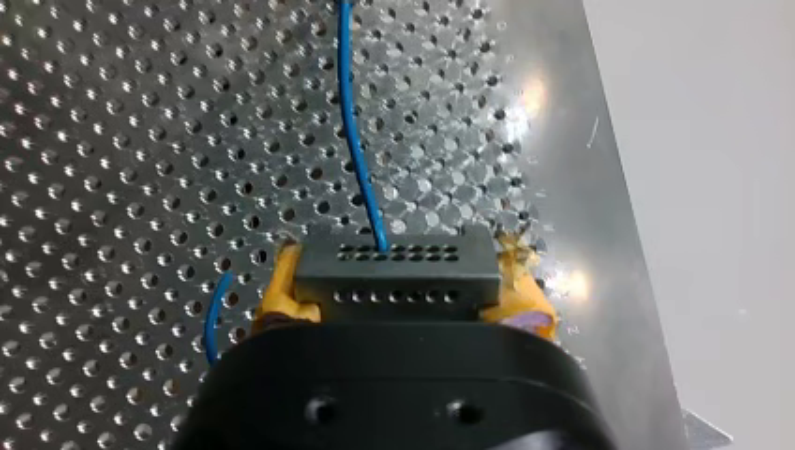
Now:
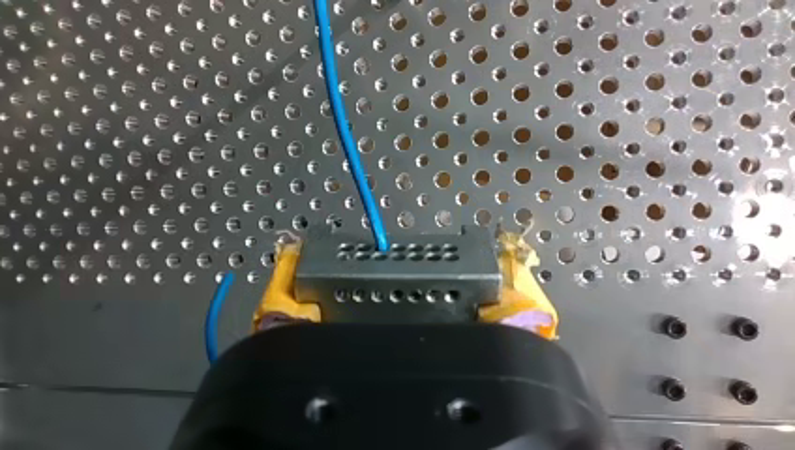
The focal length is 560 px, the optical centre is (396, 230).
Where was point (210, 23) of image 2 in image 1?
out of view
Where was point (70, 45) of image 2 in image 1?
out of view
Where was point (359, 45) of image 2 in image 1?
out of view
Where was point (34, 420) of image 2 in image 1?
out of view
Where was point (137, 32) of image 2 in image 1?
out of view
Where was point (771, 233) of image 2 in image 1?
out of view
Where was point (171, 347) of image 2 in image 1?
out of view
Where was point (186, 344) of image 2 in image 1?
out of view
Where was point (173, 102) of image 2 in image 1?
out of view
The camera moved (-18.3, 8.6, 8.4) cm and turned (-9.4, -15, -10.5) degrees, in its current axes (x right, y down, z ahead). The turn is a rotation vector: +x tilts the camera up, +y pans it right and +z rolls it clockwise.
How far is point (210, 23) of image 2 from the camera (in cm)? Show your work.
In image 1: out of view, so can't triangulate
Estimated depth: about 30.7 cm
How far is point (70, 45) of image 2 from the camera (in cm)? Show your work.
In image 1: out of view, so can't triangulate
Estimated depth: about 33.0 cm
